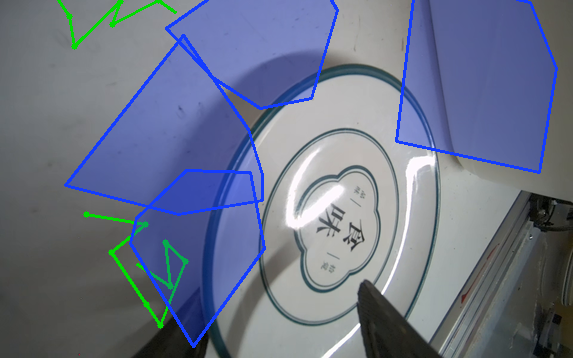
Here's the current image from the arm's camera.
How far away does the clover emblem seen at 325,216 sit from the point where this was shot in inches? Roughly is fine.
5
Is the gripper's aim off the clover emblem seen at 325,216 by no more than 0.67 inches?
no
